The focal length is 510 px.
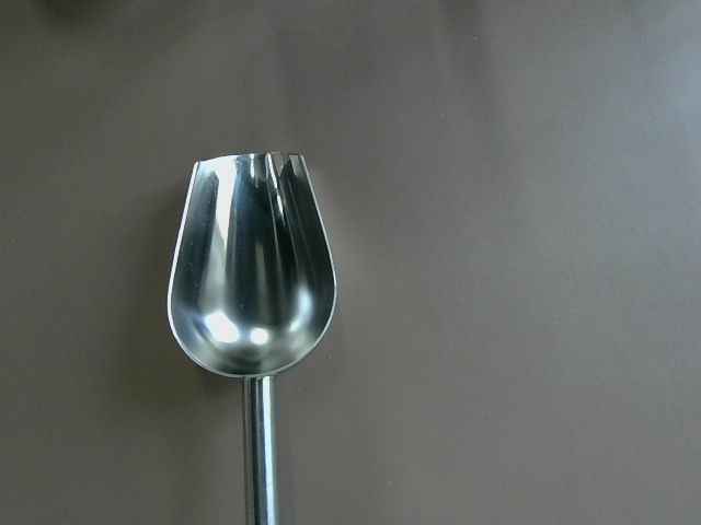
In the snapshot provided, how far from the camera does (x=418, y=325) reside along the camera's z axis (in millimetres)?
325

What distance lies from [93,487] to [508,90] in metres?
0.373

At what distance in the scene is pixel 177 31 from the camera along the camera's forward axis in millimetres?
352

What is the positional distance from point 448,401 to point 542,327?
76 millimetres

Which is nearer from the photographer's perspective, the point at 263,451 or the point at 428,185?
the point at 263,451

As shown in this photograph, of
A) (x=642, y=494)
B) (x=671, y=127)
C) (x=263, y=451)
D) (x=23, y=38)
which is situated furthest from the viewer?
(x=23, y=38)

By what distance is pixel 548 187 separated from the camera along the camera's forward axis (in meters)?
0.331

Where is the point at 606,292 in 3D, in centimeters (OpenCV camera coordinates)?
(16.2, 2.0, 32.2)

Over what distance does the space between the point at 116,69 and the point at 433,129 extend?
8.74 inches

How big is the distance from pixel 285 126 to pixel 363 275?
0.372 ft

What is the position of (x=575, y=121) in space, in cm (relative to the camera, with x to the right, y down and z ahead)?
(14.8, -9.2, 33.4)

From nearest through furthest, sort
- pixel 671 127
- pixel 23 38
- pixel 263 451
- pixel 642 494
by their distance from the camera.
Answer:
pixel 263 451
pixel 642 494
pixel 671 127
pixel 23 38

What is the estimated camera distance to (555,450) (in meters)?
0.313

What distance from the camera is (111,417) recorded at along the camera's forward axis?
325 millimetres

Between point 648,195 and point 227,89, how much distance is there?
0.288 m

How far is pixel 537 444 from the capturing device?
314 millimetres

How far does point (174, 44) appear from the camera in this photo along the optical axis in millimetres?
350

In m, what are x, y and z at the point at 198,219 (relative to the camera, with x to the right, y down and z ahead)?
(-0.094, -0.026, 0.312)

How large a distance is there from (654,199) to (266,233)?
0.822 ft

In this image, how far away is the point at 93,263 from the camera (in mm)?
336

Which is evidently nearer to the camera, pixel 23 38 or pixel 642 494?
pixel 642 494

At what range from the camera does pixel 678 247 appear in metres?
0.324

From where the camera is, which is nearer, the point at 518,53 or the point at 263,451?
the point at 263,451
